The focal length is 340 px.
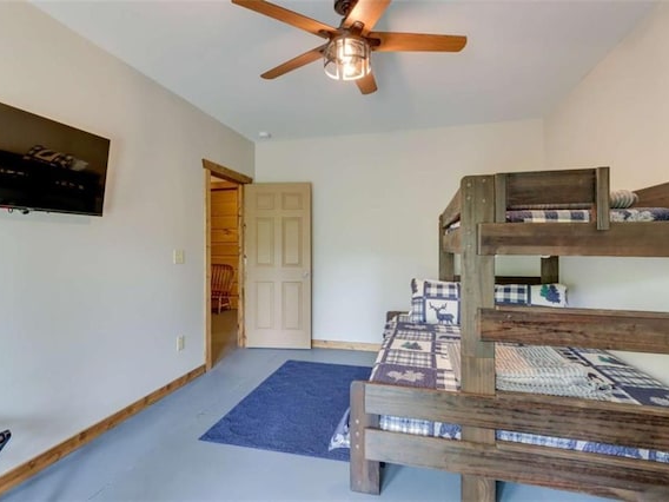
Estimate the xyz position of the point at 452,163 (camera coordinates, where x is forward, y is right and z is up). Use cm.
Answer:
(373, 128, 95)

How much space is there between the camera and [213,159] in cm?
343

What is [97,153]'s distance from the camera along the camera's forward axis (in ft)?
6.63

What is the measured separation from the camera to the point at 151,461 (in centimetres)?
192

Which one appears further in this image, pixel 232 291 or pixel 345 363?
pixel 232 291

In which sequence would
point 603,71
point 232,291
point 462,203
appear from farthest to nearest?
point 232,291 > point 603,71 > point 462,203

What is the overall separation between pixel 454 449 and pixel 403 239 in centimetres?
257

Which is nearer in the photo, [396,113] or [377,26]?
[377,26]

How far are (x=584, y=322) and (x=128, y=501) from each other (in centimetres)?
216

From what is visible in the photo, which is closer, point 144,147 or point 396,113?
point 144,147

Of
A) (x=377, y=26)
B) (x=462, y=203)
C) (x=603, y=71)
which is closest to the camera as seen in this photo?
(x=462, y=203)

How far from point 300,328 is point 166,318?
62.9 inches

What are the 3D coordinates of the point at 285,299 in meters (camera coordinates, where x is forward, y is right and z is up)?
(4.06, -0.58, -0.58)

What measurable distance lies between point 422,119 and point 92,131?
2.82m

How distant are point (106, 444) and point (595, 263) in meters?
3.49

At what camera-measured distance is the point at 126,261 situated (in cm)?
241

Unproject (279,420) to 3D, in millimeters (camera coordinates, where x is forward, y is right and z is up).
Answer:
(2374, -378, -1166)

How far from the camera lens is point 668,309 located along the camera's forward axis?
5.77 feet

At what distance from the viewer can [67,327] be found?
200 centimetres

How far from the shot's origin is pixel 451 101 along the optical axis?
3.06 metres

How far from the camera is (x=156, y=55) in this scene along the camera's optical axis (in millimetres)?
2279

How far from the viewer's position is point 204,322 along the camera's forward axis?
3.31 m

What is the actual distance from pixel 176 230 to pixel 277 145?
1.84 m
